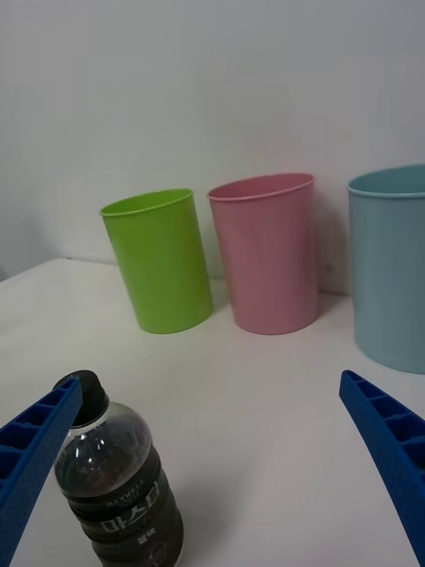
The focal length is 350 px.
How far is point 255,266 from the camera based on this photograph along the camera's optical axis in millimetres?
505

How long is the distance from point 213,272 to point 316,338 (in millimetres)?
321

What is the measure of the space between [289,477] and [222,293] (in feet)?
1.387

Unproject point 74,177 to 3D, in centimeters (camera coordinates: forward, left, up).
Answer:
(92.4, 35.7, 29.0)

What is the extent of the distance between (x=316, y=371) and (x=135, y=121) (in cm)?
60.1

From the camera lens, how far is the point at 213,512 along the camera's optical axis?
1.026 feet

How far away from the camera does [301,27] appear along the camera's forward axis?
479 millimetres

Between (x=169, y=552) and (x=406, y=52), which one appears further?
(x=406, y=52)

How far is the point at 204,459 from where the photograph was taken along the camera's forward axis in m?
0.366

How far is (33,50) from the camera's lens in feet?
2.591

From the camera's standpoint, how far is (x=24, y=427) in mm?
107

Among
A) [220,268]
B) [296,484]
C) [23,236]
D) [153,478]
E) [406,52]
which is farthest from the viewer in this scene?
[23,236]

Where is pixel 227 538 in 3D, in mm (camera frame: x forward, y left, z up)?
(292, -15, -214)

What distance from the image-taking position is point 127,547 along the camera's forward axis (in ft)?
0.799

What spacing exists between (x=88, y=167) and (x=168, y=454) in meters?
0.739

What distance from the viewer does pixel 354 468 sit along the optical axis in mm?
327

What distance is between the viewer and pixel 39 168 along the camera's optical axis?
100.3 cm

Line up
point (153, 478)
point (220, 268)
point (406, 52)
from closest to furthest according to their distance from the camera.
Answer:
point (153, 478) < point (406, 52) < point (220, 268)

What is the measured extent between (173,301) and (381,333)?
1.037ft

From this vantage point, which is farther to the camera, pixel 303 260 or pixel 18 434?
pixel 303 260

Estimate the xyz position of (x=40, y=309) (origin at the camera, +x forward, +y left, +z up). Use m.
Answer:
(0.814, 0.396, -0.055)

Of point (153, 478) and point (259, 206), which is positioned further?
point (259, 206)

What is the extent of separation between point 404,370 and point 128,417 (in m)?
0.349
